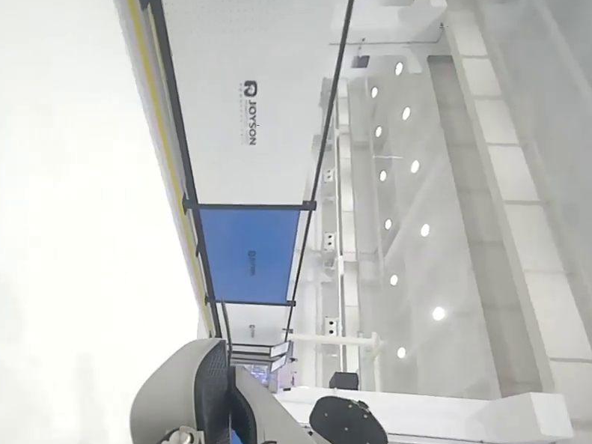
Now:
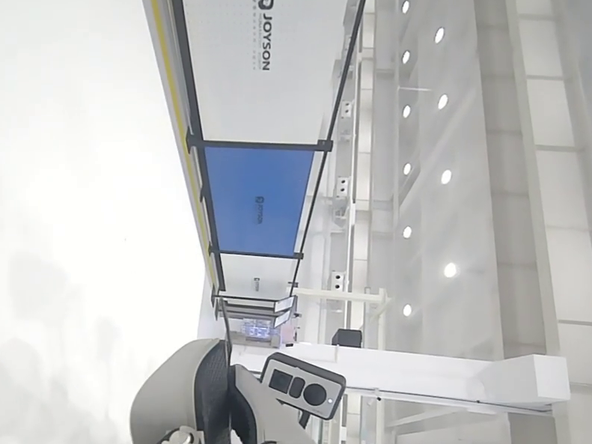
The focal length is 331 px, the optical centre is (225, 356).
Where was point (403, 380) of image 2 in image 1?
[403, 423]
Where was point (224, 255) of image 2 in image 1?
[219, 305]
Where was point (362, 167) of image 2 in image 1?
[346, 224]
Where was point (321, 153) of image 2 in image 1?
[306, 212]
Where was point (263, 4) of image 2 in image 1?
[248, 92]
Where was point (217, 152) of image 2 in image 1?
[211, 213]
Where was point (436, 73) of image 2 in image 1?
[406, 143]
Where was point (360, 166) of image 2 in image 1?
[344, 223]
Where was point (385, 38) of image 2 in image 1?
[359, 117]
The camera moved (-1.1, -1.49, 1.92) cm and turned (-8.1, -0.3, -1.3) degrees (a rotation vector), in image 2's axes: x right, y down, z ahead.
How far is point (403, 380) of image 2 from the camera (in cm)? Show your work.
In image 1: (403, 423)
Lens distortion: small
With the camera's turn undone = (403, 423) rotated by (8.1, 0.3, 1.3) degrees = (401, 379)
Parallax in x = 401 - 403 = -2 px, too small to triangulate
Estimated depth ≈ 349.1 cm
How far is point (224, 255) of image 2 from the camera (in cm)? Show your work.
In image 1: (219, 305)
Lens distortion: small
With the camera's turn undone = (219, 305) rotated by (8.1, 0.3, 1.3) degrees = (222, 256)
Parallax in x = 222 - 224 = -2 px, too small to triangulate
Estimated depth ≈ 278.3 cm
